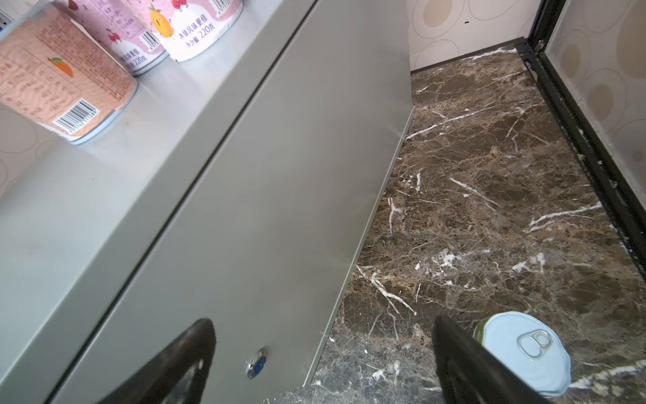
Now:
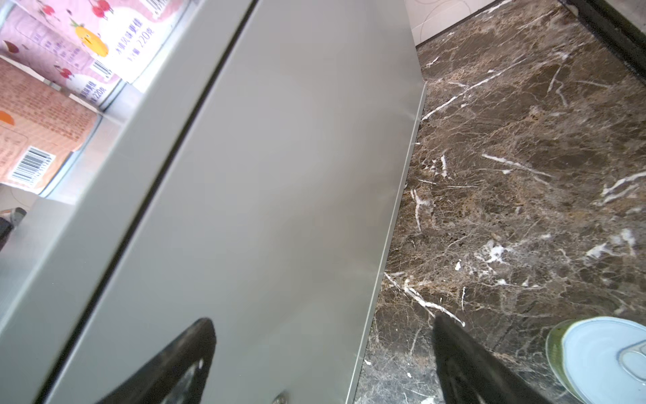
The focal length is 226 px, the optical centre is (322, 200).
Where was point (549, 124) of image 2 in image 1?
[503, 163]
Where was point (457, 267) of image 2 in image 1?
[417, 267]
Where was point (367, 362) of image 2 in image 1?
[331, 339]
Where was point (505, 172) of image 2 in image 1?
[465, 195]
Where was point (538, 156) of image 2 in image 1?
[491, 187]
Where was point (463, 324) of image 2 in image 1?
[416, 313]
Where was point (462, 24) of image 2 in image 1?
[450, 63]
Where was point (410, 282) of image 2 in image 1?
[377, 275]
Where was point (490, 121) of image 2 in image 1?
[459, 151]
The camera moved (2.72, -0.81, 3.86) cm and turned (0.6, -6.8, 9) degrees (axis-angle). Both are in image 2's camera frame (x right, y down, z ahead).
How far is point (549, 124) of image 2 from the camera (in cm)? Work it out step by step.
Same point in image 1: (503, 163)
Lens distortion: small
Corrected for the turn = (503, 163) rotated by (-0.6, 6.8, -9) degrees = (542, 128)
Shift in x = 542 - 549 = -7 px, too small to triangulate
Estimated depth: about 31.9 cm
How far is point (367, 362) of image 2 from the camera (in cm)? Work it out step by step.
Same point in image 1: (331, 339)
Lens distortion: small, but non-square pixels can throw off triangulation
Estimated depth: about 32.7 cm
